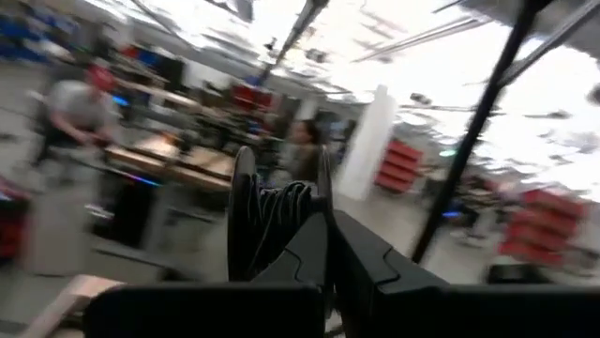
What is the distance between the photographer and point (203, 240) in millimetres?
2767

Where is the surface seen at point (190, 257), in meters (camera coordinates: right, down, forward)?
(-0.894, 0.694, 2.436)

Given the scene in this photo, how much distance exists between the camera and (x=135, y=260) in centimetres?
215.4

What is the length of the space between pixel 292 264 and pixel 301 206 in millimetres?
52

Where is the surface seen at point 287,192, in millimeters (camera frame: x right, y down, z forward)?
(-6, 8, 121)

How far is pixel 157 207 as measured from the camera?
2214 mm

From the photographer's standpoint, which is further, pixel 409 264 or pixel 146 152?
pixel 146 152

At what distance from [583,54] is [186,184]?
352.3cm

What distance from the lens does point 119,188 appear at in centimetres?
222.3

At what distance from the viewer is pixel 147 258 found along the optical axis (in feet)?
7.287

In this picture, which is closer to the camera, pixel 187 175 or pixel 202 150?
pixel 187 175

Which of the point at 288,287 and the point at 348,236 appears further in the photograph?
the point at 348,236

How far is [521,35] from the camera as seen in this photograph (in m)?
0.641

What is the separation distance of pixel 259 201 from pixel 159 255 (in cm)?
252.2

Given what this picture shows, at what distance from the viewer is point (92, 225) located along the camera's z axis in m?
2.261

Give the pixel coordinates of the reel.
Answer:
(272,221)

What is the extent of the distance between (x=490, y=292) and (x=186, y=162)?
2305 millimetres

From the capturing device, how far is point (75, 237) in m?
2.162
